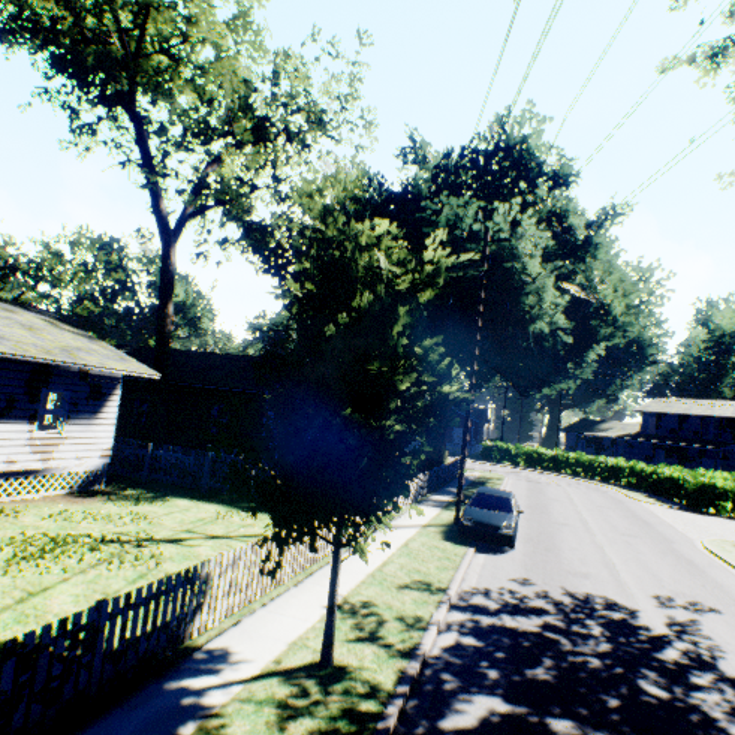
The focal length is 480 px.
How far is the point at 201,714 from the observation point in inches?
232

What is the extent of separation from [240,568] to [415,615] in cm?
359

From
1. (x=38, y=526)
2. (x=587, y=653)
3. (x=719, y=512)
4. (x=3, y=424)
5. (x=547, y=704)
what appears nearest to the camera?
(x=547, y=704)

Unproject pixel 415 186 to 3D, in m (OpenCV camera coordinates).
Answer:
(3.90, -14.25, 38.19)

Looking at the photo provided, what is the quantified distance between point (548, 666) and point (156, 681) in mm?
6311

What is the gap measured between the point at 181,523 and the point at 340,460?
1031cm

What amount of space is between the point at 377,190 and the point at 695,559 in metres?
33.6

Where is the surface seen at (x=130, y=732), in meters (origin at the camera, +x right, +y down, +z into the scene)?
(-2.70, 4.20, 5.48)

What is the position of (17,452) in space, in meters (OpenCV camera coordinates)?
(-10.85, 2.68, 15.33)

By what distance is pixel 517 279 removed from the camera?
29.7 meters

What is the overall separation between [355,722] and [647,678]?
5475mm

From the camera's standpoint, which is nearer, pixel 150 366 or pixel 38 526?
pixel 38 526

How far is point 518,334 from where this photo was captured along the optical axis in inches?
1166

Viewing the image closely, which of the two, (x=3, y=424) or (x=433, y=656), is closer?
(x=433, y=656)

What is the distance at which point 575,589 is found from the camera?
40.5 ft

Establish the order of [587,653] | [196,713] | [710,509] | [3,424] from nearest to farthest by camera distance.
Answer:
[196,713]
[587,653]
[3,424]
[710,509]

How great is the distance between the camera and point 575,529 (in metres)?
20.3

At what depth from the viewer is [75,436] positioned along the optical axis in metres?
17.2

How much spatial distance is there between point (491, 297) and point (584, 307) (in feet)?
31.7

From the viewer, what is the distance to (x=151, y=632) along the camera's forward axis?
6920 millimetres

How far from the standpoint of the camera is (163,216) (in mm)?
23678

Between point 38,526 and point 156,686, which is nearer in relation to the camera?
point 156,686

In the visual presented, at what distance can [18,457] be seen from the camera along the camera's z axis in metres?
15.4
